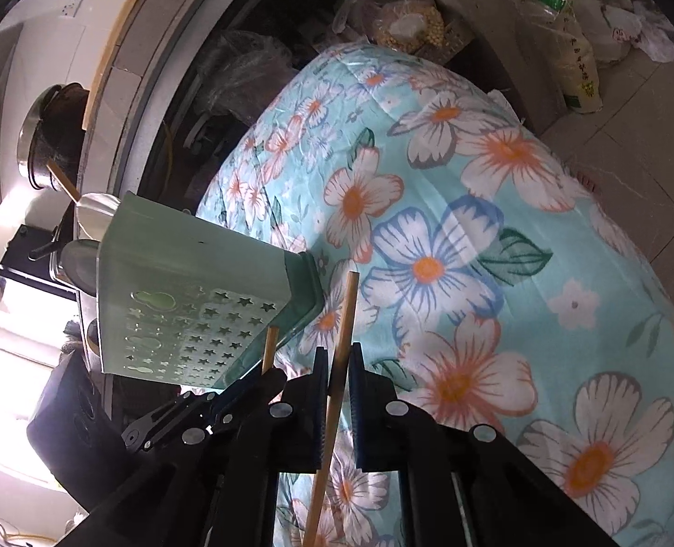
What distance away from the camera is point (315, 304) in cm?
19.0

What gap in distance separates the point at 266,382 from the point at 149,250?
0.097 metres

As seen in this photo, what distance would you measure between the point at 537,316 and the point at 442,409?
0.182 feet

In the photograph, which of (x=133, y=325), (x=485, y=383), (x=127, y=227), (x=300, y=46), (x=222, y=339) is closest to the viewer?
(x=485, y=383)

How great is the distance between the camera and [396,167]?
15.2cm

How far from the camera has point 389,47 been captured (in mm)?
380

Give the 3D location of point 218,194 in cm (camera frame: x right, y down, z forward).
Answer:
(-17.8, -12.0, 39.3)

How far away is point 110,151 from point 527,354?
20.81 inches

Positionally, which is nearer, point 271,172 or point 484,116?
point 484,116

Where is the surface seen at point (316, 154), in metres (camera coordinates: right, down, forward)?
(-0.017, -0.097, 0.220)

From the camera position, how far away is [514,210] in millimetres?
98

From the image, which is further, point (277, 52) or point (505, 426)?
point (277, 52)

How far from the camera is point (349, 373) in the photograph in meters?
0.105

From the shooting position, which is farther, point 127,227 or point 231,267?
point 231,267

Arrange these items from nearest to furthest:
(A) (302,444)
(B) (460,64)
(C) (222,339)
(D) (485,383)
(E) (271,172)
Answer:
(A) (302,444), (D) (485,383), (C) (222,339), (E) (271,172), (B) (460,64)

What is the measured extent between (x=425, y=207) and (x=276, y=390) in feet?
0.409

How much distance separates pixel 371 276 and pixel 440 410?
78 millimetres

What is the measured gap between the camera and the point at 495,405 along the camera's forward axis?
89 mm

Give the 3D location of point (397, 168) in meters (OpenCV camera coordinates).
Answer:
(0.034, -0.060, 0.152)

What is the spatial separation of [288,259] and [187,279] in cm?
7.9

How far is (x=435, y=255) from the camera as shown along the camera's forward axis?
0.401 feet

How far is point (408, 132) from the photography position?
0.152 metres

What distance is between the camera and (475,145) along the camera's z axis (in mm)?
122
